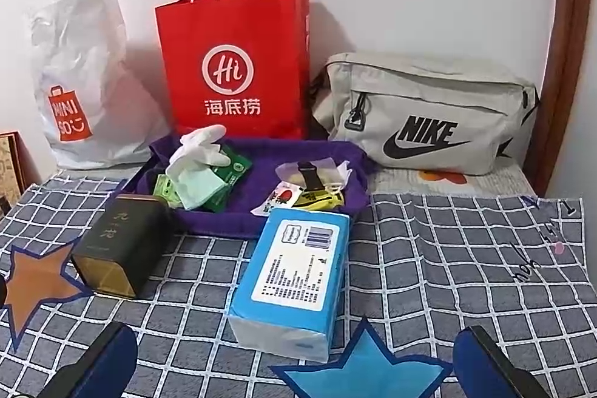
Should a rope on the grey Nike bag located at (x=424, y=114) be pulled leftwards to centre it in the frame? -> Yes.
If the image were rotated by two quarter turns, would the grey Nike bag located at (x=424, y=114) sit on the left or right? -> Left.
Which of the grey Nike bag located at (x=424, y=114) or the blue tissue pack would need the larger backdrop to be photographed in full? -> The grey Nike bag.
